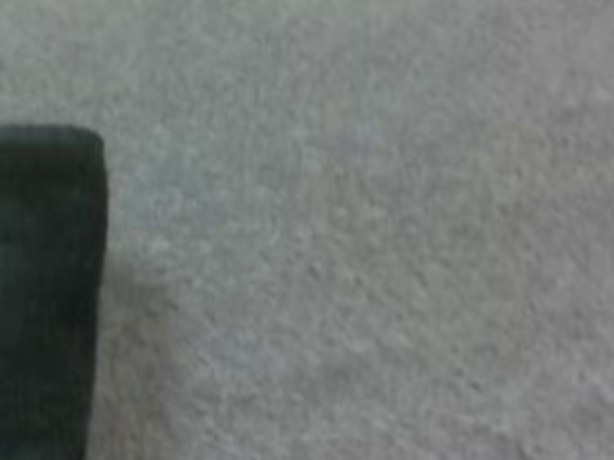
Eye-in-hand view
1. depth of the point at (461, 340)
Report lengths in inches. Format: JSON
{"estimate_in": 15}
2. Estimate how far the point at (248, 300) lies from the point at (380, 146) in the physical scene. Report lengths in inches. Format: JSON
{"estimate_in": 3}
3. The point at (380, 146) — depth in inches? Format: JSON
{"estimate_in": 17}
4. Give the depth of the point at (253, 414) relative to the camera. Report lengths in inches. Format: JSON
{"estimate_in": 15}
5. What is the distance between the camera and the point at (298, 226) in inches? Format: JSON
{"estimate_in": 16}
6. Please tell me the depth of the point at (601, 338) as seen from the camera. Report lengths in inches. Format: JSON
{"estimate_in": 15}
